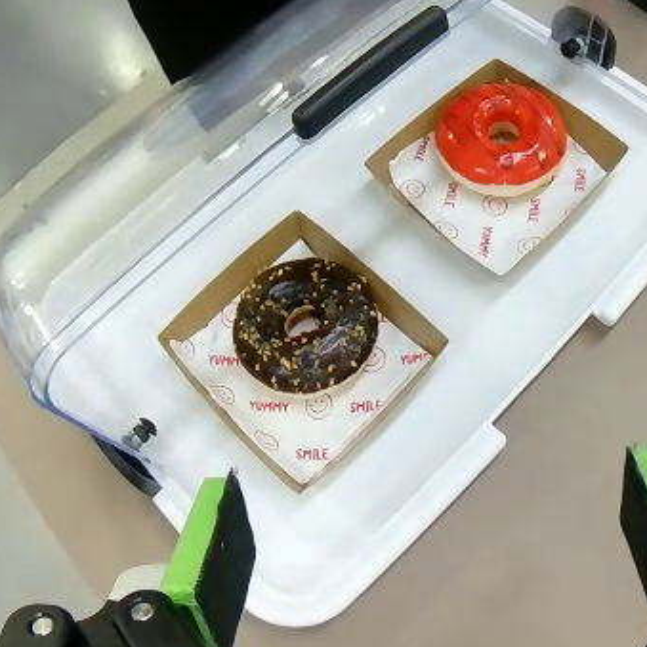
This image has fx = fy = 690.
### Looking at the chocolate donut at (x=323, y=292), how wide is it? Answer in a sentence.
The real-world width of the chocolate donut at (x=323, y=292) is close to 9.2 cm.

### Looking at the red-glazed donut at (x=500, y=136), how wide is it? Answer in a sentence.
The breadth of the red-glazed donut at (x=500, y=136) is about 9.2 cm.

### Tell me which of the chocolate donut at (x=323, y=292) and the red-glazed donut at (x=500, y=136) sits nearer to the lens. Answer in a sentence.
Comparing the chocolate donut at (x=323, y=292) with the red-glazed donut at (x=500, y=136), the nearer to the camera is the chocolate donut.

